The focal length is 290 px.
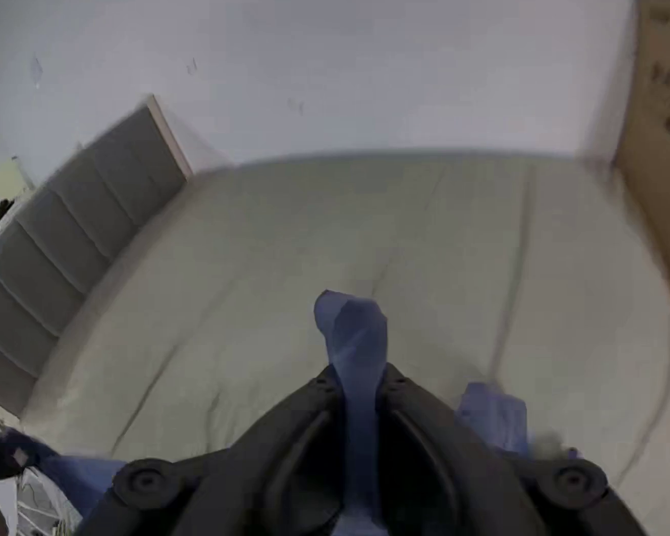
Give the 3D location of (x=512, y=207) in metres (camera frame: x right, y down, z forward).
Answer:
(0.354, -0.117, 0.498)

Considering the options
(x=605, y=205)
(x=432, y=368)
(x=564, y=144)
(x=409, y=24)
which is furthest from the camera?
(x=564, y=144)

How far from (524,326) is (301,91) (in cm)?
77.5

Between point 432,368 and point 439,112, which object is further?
point 439,112

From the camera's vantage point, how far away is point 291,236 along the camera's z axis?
0.613 m

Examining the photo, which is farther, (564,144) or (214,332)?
(564,144)

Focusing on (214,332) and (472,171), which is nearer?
(214,332)

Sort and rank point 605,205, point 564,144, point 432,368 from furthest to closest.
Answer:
point 564,144
point 605,205
point 432,368

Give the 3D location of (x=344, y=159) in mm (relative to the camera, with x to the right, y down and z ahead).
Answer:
(25, -307, 784)

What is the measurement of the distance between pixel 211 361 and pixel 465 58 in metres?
0.820

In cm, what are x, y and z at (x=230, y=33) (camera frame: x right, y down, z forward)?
(-31.4, -65.6, 60.8)

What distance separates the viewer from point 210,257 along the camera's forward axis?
0.646 m

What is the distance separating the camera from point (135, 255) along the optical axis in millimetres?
778

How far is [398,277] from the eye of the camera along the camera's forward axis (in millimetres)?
468

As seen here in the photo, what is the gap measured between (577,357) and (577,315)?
2.78 inches

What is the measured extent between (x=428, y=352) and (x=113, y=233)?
1007 mm

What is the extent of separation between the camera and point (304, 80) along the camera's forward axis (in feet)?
2.232

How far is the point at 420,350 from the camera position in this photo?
37.7 centimetres

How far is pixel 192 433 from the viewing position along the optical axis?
0.371m

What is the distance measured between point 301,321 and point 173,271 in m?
0.405

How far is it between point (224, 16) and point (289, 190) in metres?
0.559

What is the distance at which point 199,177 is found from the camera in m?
1.036

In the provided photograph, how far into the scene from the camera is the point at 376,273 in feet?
1.592
